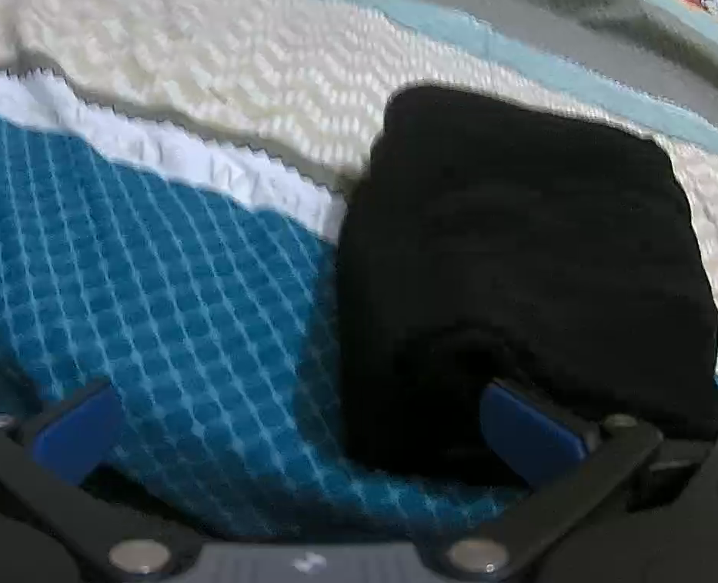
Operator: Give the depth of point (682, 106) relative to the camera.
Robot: Approximately 60.0 centimeters.
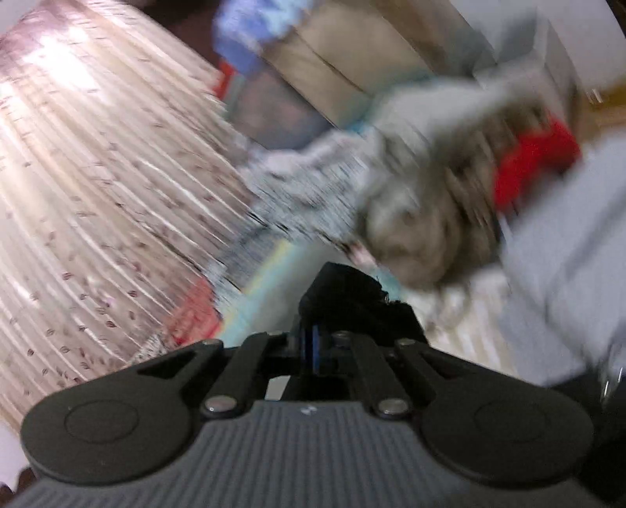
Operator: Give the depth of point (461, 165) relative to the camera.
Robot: Approximately 23.6 centimeters.
